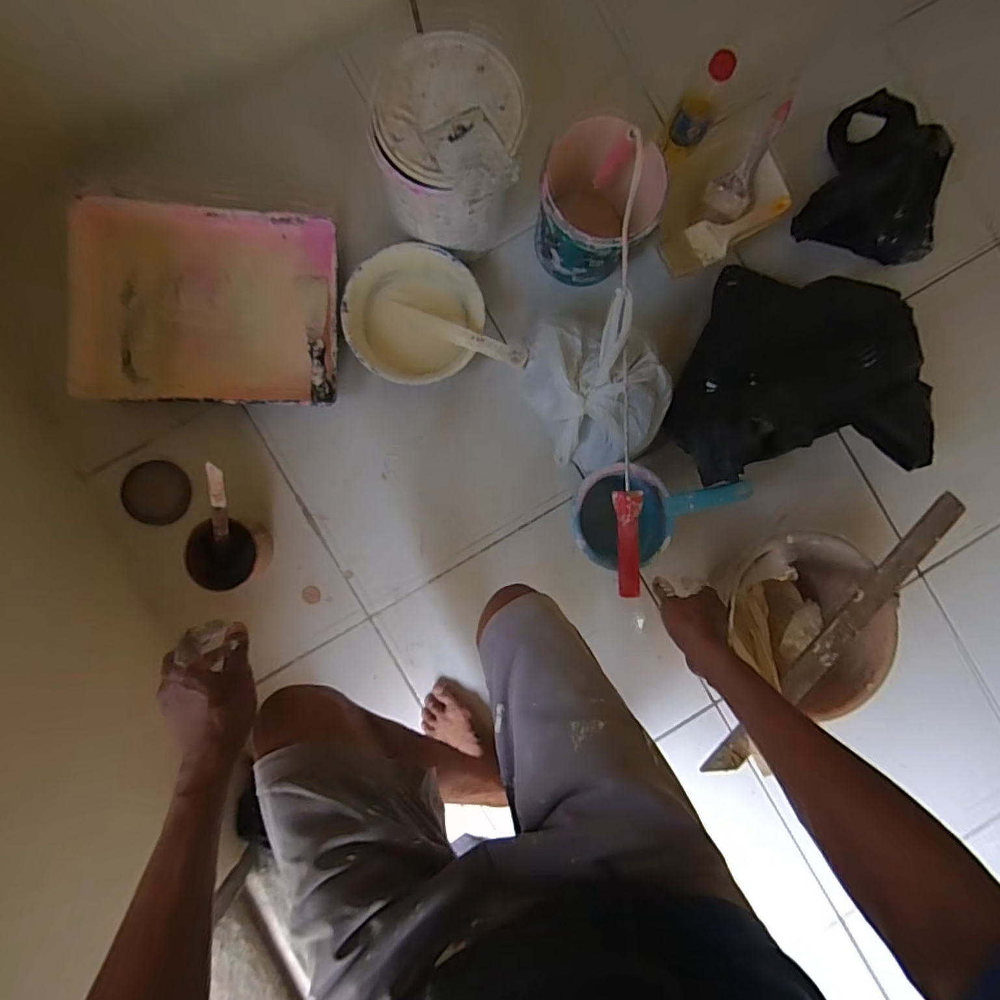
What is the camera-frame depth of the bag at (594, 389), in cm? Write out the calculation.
Edge pixels: (549, 319), (616, 462)
Actual size across the view ~ 22.3 cm
Size in pixels = sqrt((616 - 549)**2 + (462 - 319)**2) = 158 px
Focal length ~ 510 px
Depth = focal length * actual size / size in pixels = 510 * 22.3 / 158 = 72.0 cm
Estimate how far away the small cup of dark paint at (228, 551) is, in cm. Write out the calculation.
Edge pixels: (184, 555), (272, 555)
Actual size across the view ~ 13.1 cm
Size in pixels = 272 - 184 = 88 px
Depth = focal length * actual size / size in pixels = 510 * 13.1 / 88 = 75.9 cm
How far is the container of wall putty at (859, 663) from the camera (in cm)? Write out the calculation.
Edge pixels: (747, 556), (882, 686)
Actual size across the view ~ 26.5 cm
Size in pixels = sqrt((882 - 747)**2 + (686 - 556)**2) = 187 px
Depth = focal length * actual size / size in pixels = 510 * 26.5 / 187 = 72.3 cm
